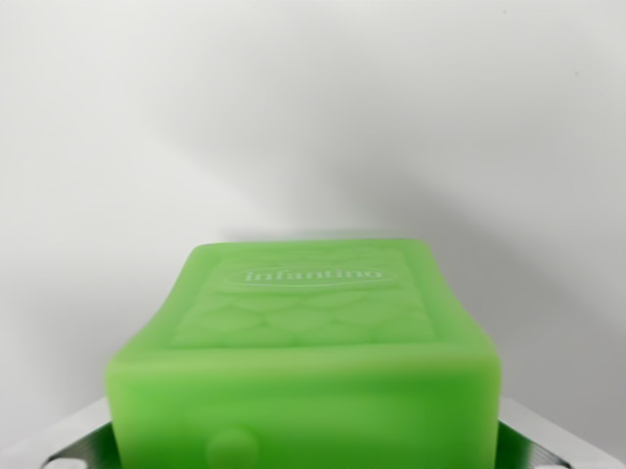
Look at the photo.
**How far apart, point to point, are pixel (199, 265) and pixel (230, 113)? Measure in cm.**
3.9 centimeters.

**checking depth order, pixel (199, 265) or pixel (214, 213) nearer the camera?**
Pixel (199, 265).

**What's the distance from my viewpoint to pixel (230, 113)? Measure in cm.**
12.0 centimeters.

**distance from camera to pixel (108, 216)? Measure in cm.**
12.7 centimeters.

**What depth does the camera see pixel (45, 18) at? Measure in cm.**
11.3 centimeters.

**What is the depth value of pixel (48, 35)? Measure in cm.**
11.4 centimeters.

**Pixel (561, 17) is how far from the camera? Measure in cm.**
11.5 centimeters.

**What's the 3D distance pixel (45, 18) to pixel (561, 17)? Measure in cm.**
11.8 centimeters.

